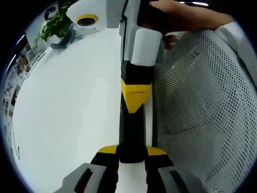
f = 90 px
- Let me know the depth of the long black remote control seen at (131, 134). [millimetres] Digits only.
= 107
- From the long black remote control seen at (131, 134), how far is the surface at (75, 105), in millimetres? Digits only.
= 134
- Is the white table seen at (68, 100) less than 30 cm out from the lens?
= yep
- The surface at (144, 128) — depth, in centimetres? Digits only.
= 11.1
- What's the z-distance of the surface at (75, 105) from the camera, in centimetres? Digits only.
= 15.4
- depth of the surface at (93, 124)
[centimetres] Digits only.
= 13.9
